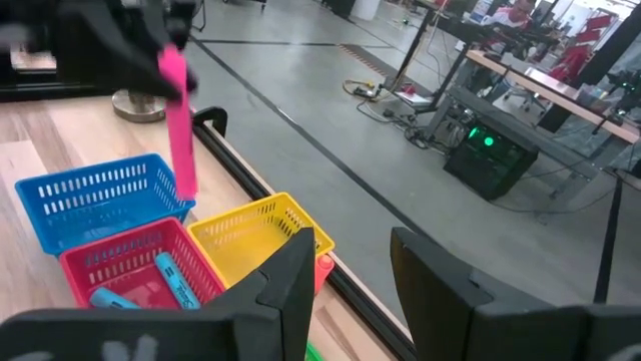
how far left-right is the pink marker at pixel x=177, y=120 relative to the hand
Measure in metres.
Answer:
0.117 m left, more or less.
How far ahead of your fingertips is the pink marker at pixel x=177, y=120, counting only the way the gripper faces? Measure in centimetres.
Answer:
14.3 cm or so.
